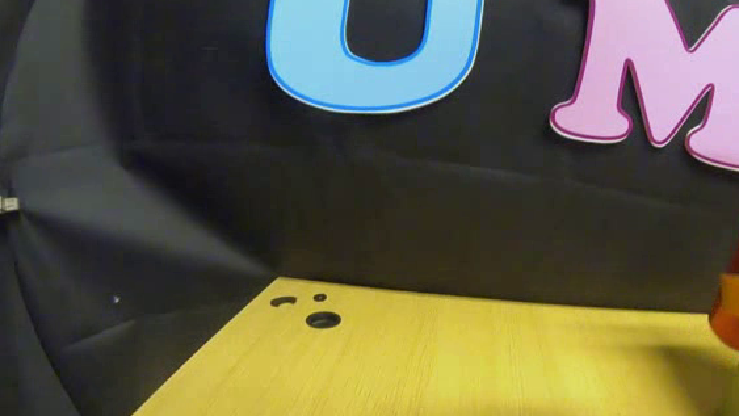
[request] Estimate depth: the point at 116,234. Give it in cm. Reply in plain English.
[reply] In camera coordinates, the point at 116,234 has a depth of 62.7 centimetres.
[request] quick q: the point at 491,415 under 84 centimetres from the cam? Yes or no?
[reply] yes
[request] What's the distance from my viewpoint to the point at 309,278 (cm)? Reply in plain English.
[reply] The estimated depth of the point at 309,278 from the camera is 71.6 centimetres.
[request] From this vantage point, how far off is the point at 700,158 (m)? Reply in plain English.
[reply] In this image, the depth of the point at 700,158 is roughly 0.464 metres.
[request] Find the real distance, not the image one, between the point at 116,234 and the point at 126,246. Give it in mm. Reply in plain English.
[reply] A string stretched from the point at 116,234 to the point at 126,246 would measure 30 millimetres.
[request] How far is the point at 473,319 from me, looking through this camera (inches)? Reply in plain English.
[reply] Relative to the camera, the point at 473,319 sits at a depth of 24.3 inches.
